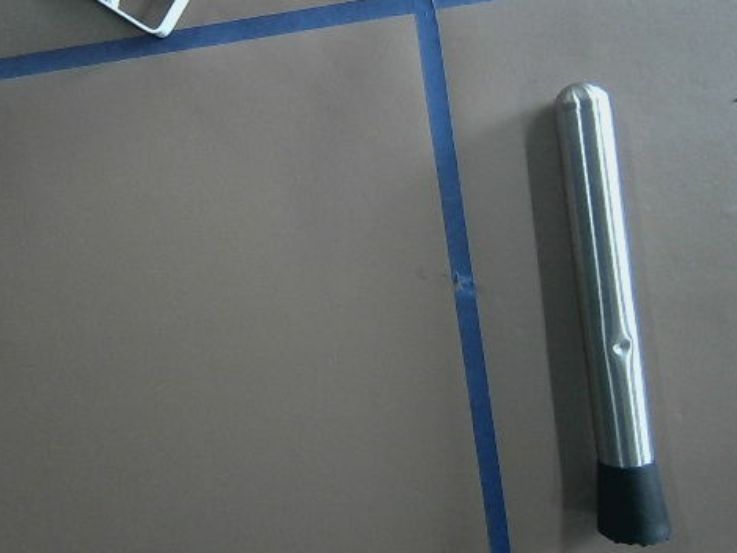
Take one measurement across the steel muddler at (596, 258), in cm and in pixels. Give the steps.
Physical size: about 20.9 cm
Edge pixels: (572, 85), (636, 544)
Size in the image = sqrt((636 - 572)^2 + (544 - 85)^2) = 463 px
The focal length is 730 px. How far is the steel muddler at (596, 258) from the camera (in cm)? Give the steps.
Distance from the camera = focal length * physical size / size in the image = 730 * 20.9 / 463 = 33.0 cm
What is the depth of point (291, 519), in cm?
35.7
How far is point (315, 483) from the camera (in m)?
0.356
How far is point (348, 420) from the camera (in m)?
0.353
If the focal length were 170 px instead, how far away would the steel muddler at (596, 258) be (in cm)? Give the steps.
Distance from the camera = focal length * physical size / size in the image = 170 * 20.9 / 463 = 7.7 cm
